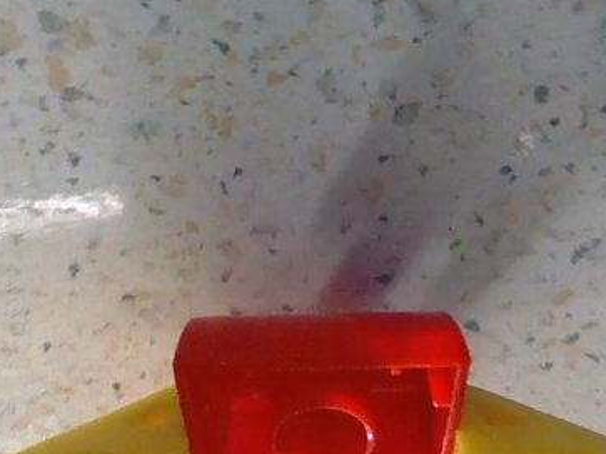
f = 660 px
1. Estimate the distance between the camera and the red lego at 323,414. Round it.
Approximately 8 cm
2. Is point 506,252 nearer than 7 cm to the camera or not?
No
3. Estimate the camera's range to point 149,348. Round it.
Approximately 11 cm
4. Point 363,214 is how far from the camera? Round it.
Approximately 9 cm
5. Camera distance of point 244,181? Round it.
Approximately 9 cm
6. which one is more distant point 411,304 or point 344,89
Point 411,304
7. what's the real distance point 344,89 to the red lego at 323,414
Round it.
Approximately 4 cm
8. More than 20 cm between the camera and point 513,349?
No
